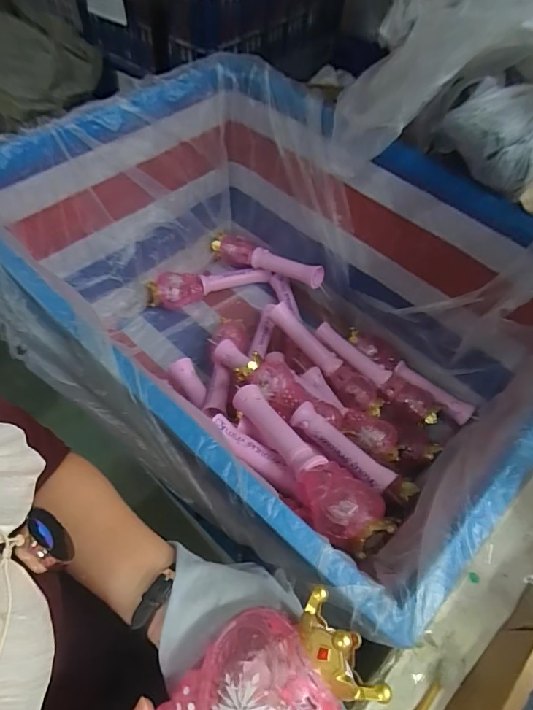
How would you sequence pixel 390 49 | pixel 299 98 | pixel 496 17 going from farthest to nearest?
pixel 299 98 > pixel 390 49 > pixel 496 17

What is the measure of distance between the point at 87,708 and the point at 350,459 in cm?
44.7

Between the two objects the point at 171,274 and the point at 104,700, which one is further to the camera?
the point at 171,274

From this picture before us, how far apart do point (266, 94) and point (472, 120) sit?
16.21 inches

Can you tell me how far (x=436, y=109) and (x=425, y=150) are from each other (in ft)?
0.256

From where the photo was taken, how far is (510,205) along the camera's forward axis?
671 millimetres

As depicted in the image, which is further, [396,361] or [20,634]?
[396,361]

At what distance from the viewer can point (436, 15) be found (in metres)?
0.594

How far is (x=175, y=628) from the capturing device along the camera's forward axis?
10.03 inches

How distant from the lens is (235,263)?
108.0 centimetres

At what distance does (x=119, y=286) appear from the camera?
3.088 ft

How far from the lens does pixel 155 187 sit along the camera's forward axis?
2.855ft

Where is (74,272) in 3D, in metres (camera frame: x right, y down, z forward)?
(-0.384, -0.152, 0.845)

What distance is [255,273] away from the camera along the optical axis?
1077 millimetres

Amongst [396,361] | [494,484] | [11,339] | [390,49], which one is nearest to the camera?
[494,484]

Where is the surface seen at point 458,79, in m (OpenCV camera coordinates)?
(0.261, -0.368, 0.654)

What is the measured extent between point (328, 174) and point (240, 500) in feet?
2.119

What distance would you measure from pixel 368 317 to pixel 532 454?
572 mm

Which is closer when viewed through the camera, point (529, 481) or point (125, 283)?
point (529, 481)

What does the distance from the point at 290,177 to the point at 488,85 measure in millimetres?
377

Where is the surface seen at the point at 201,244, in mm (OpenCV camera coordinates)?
(-163, -254, 1071)

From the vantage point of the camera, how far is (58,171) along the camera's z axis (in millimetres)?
715

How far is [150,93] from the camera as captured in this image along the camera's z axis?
0.773 m
